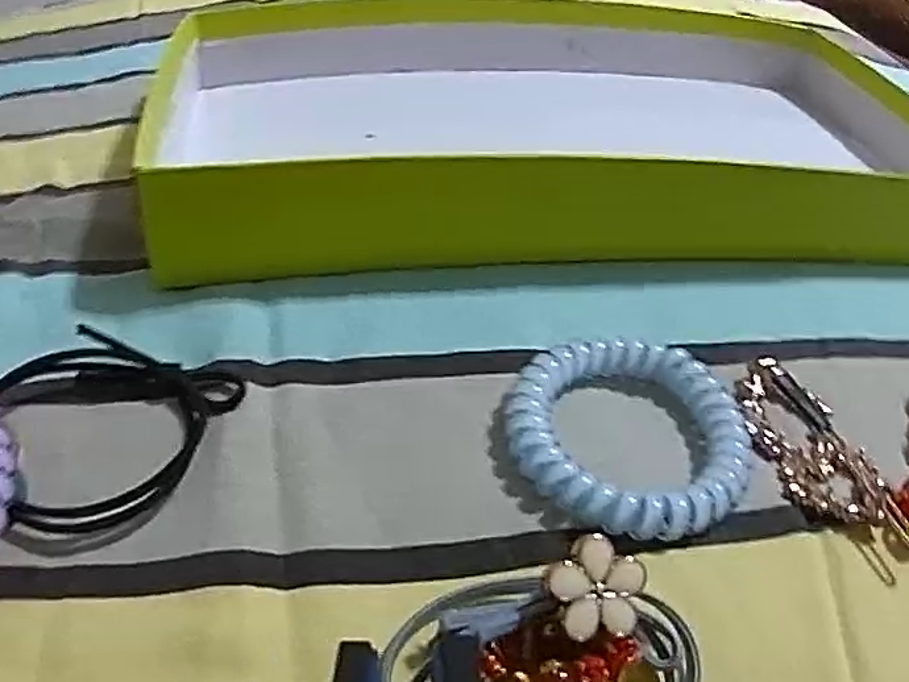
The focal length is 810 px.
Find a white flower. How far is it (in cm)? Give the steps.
Location: (598, 586)
Opposite edges: (577, 540), (620, 635)
Size in the image = √((620 − 577)² + (635 − 540)²) = 104 px
Actual size ≈ 1.7 cm
Depth = focal length × actual size / size in the image = 810 × 1.7 / 104 = 13.2 cm
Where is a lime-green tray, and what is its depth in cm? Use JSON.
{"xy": [314, 134], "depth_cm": 26.0}
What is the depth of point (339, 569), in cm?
14.5
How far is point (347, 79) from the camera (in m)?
0.296
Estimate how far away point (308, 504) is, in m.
0.154
